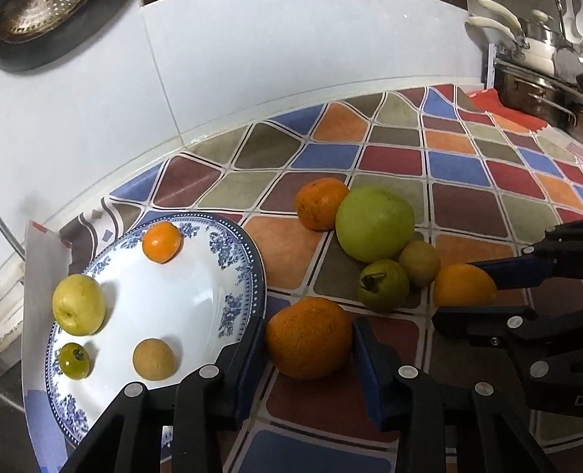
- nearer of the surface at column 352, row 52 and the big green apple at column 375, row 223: The big green apple at column 375, row 223
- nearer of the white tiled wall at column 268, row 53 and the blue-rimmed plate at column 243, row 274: The blue-rimmed plate
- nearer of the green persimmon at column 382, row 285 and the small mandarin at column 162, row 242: The green persimmon
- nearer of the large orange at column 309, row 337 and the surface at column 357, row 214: The large orange at column 309, row 337
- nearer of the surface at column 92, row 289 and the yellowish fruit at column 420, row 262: The yellowish fruit at column 420, row 262
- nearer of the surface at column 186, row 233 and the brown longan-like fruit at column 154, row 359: The brown longan-like fruit at column 154, row 359
